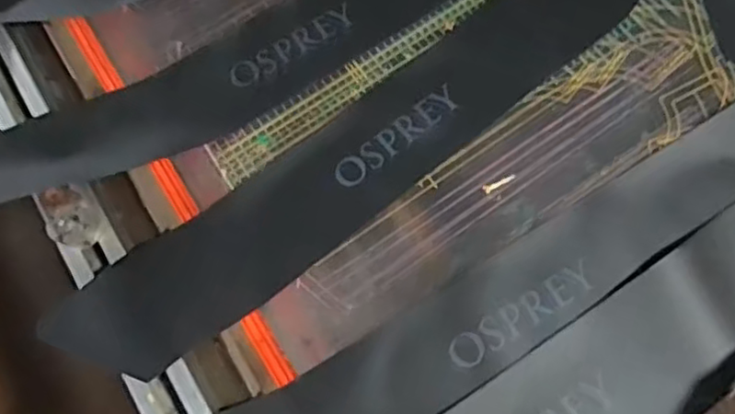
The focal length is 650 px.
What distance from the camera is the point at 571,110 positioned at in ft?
2.104

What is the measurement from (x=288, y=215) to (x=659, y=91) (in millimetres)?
398

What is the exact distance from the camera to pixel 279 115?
690 millimetres

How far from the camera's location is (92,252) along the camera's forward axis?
64.1 cm

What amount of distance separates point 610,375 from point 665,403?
4.9 centimetres

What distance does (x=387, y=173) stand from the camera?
25.59 inches

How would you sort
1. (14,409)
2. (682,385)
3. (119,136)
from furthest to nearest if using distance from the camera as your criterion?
(14,409), (119,136), (682,385)

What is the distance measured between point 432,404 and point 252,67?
0.400 meters

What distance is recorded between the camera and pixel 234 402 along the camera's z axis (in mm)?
595

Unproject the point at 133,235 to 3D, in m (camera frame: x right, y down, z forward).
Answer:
(-0.234, 0.027, 0.687)

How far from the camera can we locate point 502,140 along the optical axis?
2.102 ft

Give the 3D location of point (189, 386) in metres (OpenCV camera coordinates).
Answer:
(-0.152, 0.154, 0.589)

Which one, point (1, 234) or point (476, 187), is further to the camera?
point (1, 234)

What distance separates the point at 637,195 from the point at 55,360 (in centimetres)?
122.6

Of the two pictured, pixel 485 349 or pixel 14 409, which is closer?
pixel 485 349

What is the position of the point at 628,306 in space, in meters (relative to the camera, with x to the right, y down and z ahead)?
(0.234, 0.089, 0.563)

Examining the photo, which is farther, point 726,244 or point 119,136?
point 119,136

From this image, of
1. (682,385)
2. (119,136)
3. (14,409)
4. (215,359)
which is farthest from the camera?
(14,409)

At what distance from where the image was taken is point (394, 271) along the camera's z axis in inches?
24.27

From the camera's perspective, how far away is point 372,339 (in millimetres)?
599

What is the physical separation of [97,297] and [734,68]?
2.152 feet

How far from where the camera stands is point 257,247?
2.132ft

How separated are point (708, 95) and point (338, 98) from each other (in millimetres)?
382
